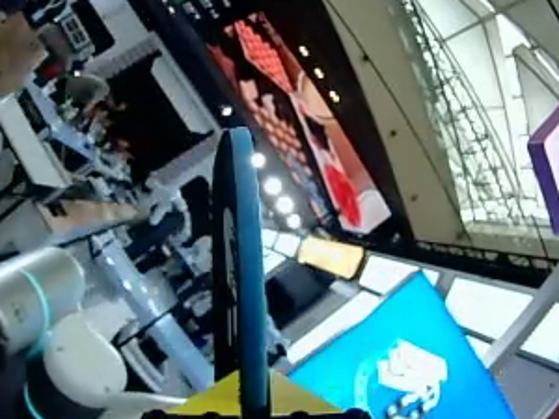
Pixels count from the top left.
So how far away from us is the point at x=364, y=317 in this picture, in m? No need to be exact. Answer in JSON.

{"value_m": 1.33}

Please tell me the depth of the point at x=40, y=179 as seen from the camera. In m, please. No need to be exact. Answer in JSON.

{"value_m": 1.77}

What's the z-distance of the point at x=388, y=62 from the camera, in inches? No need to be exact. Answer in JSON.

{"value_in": 243}

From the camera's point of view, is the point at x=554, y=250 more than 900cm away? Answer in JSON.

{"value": false}

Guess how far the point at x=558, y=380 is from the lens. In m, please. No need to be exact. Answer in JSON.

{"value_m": 1.96}

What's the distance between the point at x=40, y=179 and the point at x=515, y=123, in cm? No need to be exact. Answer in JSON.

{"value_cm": 602}

